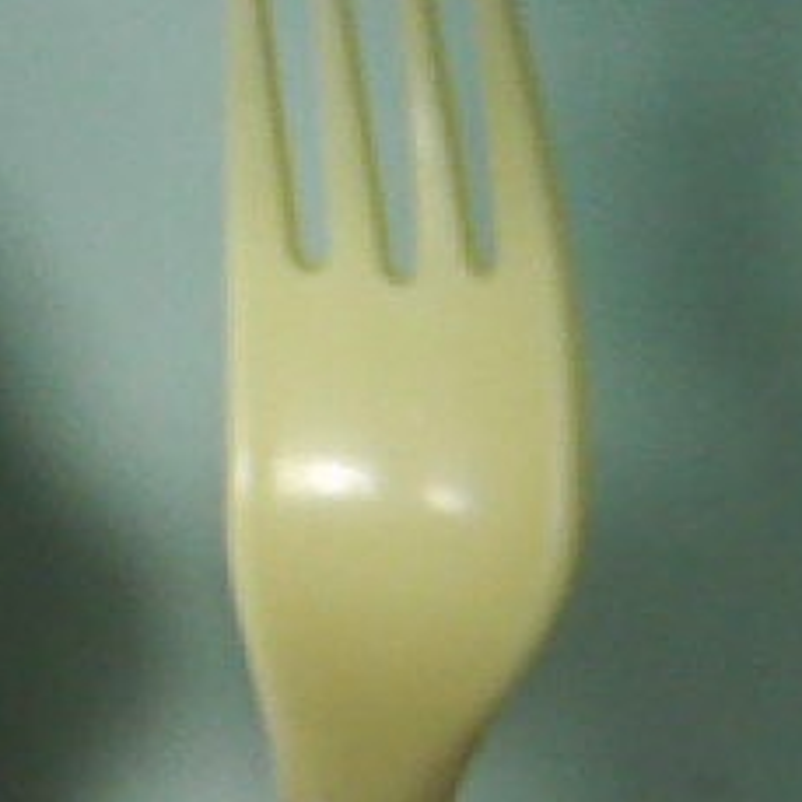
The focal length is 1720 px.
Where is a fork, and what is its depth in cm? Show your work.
Position in the image: (408, 401)
Edge pixels: (250, 661), (530, 661)
Apparent span = 530 - 250 = 280 px
True span: about 1.8 cm
Depth = focal length * true span / apparent span = 1720 * 1.8 / 280 = 11.1 cm
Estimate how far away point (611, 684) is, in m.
0.189
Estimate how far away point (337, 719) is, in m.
0.112
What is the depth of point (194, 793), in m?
0.193
